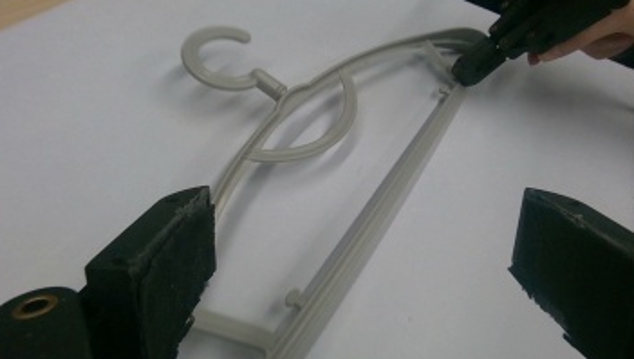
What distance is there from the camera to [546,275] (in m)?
0.084

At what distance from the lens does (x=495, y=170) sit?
0.302 meters

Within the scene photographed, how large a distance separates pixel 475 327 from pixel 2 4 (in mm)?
477

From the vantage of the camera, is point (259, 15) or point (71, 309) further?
point (259, 15)

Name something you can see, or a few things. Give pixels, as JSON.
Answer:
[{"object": "hanger", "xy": [345, 239]}]

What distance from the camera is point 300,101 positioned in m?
0.318

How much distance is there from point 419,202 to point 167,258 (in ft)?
0.728

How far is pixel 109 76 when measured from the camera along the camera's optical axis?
0.305 m

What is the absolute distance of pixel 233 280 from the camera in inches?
8.63

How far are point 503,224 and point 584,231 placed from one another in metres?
0.211

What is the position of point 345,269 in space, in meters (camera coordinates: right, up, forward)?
(0.017, -0.054, 0.232)

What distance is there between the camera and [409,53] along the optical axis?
0.383 meters

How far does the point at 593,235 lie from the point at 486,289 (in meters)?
0.182

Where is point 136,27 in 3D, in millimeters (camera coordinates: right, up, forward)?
(-158, 133, 346)

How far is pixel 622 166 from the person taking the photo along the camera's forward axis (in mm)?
326

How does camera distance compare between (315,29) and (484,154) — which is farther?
(315,29)

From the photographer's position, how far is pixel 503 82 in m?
0.373

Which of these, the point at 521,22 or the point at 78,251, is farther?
the point at 521,22
